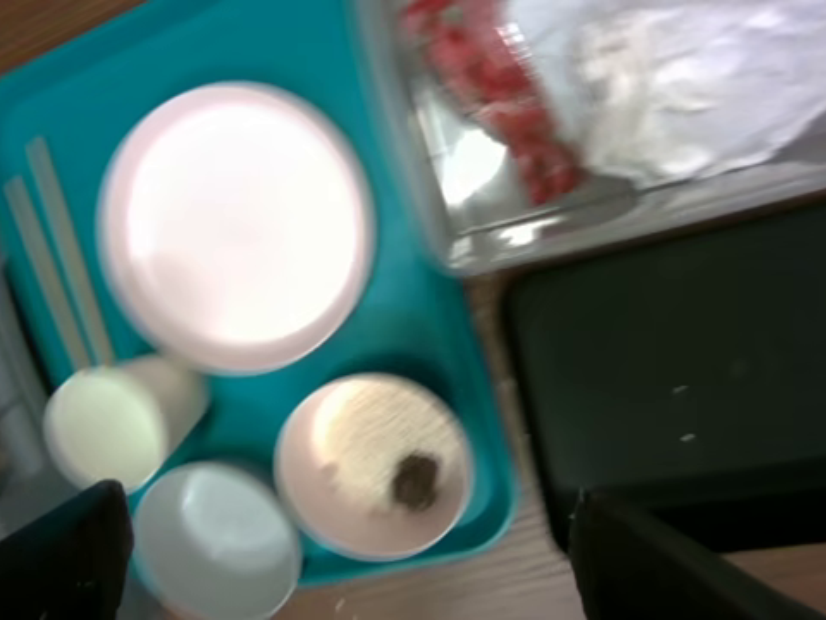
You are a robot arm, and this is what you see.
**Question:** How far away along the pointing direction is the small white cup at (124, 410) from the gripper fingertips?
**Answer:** 20.0 cm.

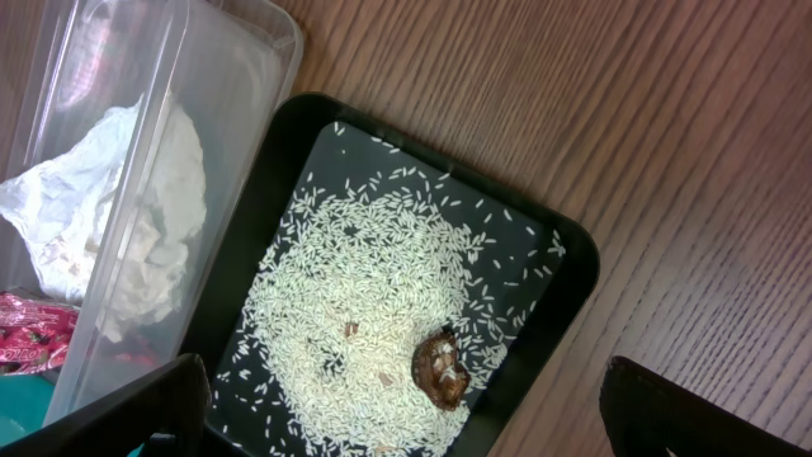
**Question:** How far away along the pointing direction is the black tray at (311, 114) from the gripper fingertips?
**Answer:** 17.4 cm.

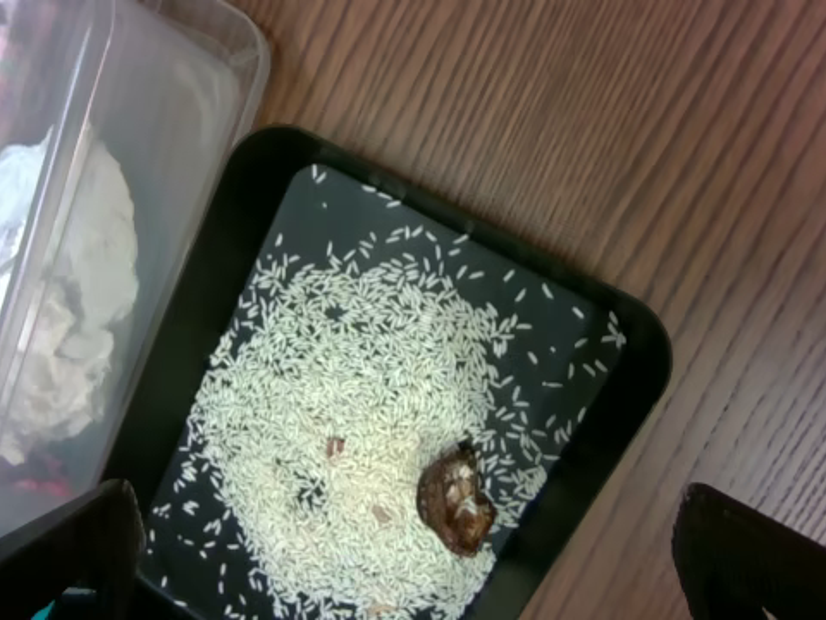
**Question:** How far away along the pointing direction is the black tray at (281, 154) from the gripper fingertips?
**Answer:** 17.5 cm.

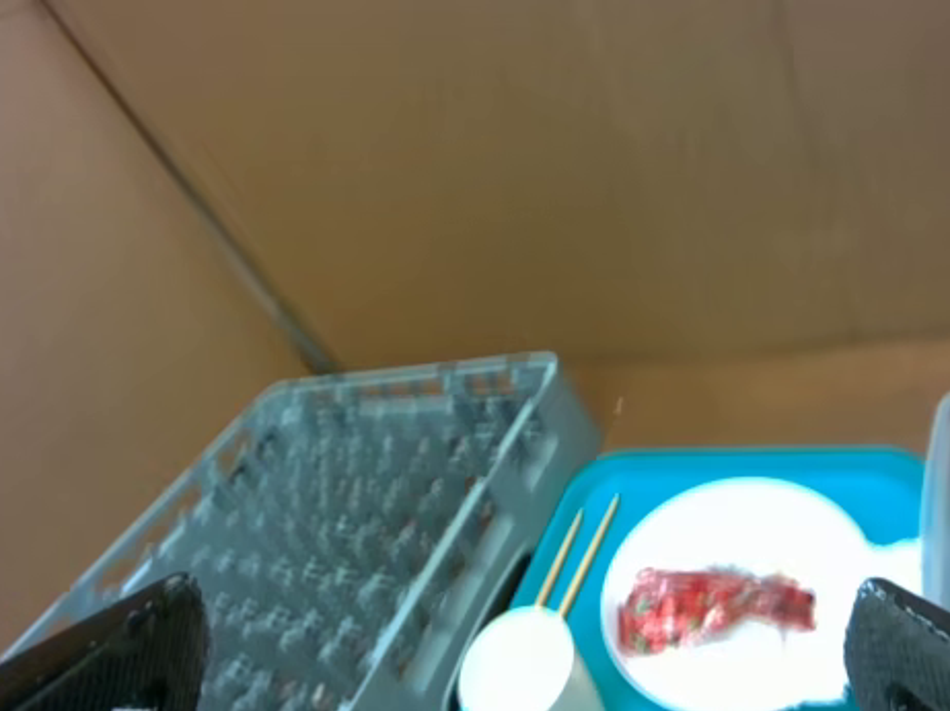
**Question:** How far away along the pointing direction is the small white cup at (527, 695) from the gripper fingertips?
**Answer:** 19.8 cm.

